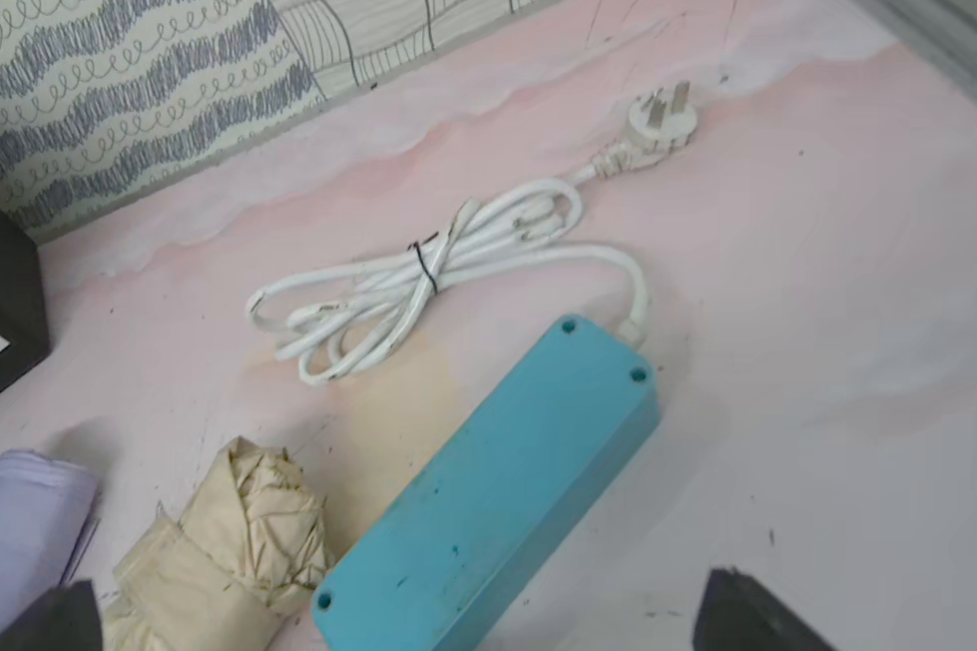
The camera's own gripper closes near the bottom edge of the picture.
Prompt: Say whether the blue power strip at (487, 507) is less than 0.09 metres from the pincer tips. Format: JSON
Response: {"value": false}

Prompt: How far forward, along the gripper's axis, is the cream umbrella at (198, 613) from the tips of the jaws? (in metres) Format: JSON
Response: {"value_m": 0.107}

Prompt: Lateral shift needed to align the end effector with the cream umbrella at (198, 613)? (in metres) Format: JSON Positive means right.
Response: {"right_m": -0.076}

